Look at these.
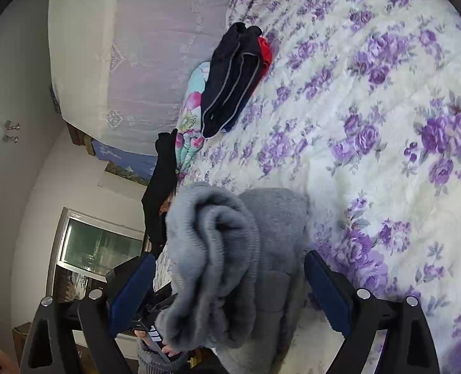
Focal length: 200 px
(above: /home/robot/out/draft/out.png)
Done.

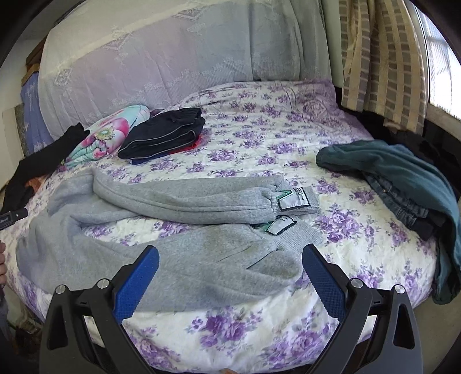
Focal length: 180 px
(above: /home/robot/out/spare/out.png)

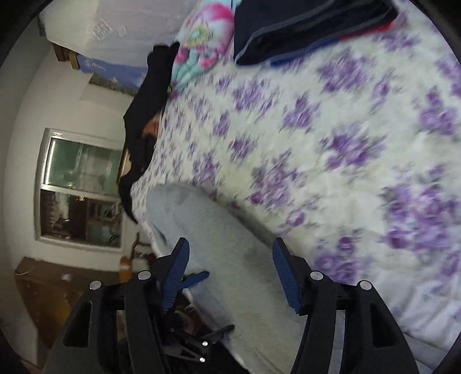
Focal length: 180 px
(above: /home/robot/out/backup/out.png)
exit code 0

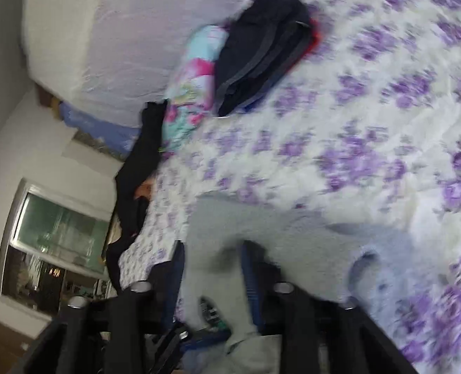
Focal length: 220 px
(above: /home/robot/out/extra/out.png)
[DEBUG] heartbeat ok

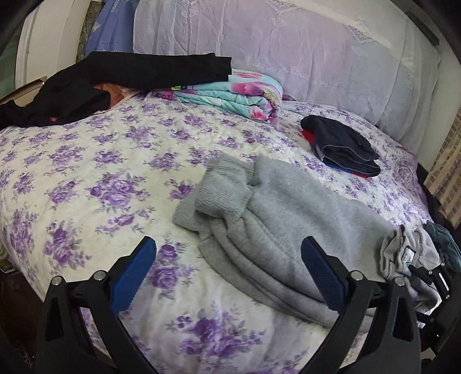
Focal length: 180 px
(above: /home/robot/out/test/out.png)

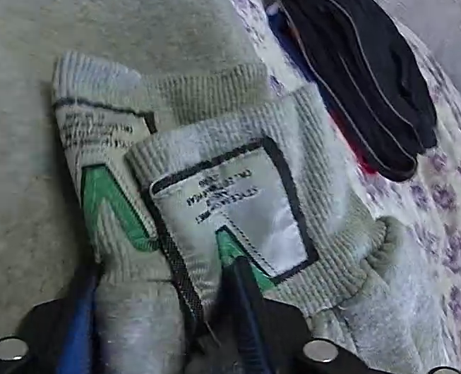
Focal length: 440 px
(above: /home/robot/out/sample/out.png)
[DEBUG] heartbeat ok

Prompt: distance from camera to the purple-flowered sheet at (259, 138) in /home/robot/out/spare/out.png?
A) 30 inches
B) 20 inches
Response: B)

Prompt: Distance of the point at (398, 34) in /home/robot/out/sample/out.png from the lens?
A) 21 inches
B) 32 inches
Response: A)

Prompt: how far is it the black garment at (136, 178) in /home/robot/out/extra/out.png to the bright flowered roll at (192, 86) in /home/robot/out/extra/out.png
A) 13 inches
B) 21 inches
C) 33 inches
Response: B)

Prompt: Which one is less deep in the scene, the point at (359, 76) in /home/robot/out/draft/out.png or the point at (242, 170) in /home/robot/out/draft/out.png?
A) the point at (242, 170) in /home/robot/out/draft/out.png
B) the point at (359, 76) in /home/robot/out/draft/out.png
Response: B)

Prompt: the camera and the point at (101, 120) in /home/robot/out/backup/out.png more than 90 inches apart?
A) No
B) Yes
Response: A)

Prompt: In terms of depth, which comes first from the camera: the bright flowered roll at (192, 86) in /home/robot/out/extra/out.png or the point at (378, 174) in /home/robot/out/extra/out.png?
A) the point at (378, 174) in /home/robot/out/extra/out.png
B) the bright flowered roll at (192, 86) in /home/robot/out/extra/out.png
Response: A)

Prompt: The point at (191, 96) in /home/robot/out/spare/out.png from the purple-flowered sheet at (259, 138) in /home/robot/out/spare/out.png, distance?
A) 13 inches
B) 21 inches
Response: B)

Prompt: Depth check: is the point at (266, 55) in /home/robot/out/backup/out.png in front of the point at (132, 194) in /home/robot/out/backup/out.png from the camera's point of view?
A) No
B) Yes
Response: B)

